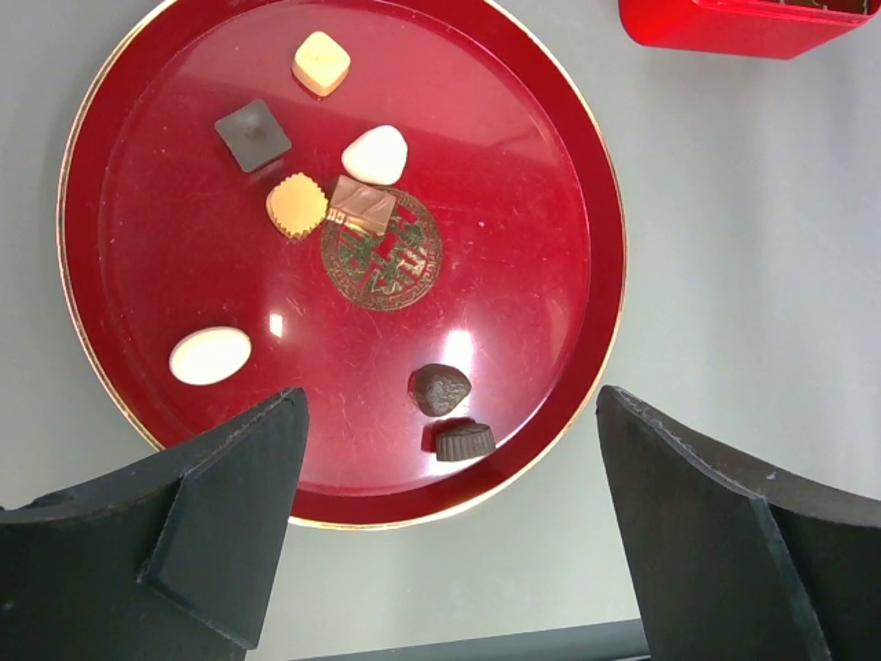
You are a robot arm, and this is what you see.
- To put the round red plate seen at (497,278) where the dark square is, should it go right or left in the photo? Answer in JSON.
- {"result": "left"}
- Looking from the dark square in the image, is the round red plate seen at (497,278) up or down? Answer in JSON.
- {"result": "down"}
